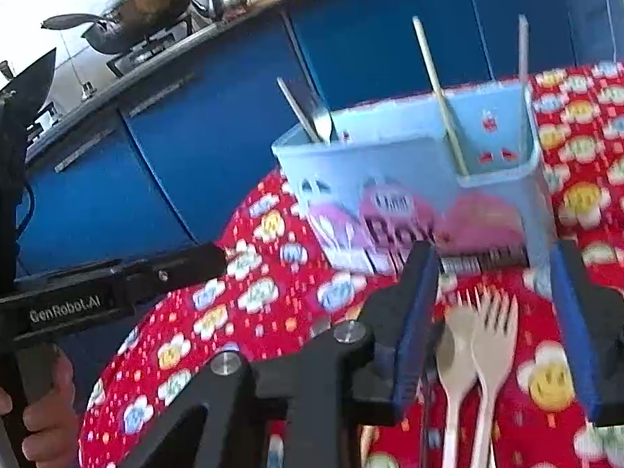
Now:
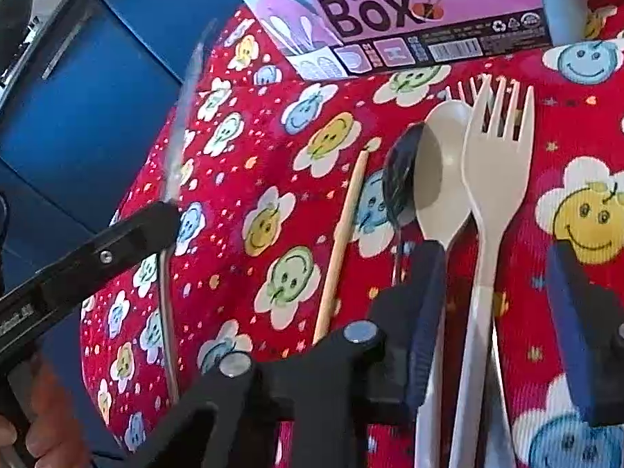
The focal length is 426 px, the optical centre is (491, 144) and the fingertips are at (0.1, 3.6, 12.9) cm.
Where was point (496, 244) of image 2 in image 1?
[493, 396]
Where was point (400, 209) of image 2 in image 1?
[426, 372]
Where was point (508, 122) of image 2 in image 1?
[500, 321]
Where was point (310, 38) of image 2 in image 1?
[350, 240]
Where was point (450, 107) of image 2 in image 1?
[461, 309]
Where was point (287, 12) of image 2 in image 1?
[335, 217]
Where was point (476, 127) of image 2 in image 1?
[480, 324]
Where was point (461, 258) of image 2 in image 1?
[468, 408]
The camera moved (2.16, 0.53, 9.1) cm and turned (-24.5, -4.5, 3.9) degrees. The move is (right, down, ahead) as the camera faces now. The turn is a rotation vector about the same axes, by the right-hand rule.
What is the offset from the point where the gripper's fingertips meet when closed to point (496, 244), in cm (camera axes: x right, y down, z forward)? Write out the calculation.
In image 1: (493, 396)
Lens distortion: too large to triangulate
Depth ≈ 13.3 cm
Right of the camera = (x − centre x) × depth ÷ focal length = (496 − 491) × 13.3 ÷ 426 = 0.2 cm
Down from the camera = (y − centre y) × depth ÷ focal length = (244 − 144) × 13.3 ÷ 426 = 3.1 cm
Offset = (right, down, depth) − fingertips = (0.2, 3.1, 13.3) − (0.1, 3.6, 12.9) = (0.1, -0.5, 0.4) cm
Is that point where the fingertips would close? yes
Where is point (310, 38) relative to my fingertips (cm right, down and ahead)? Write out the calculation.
In image 1: (350, 240)
Lens distortion: too large to triangulate
Depth ≈ 22.0 cm
Right of the camera ≈ -10.2 cm
Down from the camera ≈ -6.0 cm
Offset = (right, down, depth) − fingertips = (-10.2, -6.0, 22.0) − (0.1, 3.6, 12.9) = (-10.3, -9.6, 9.1) cm
Is that point where the fingertips would close? no
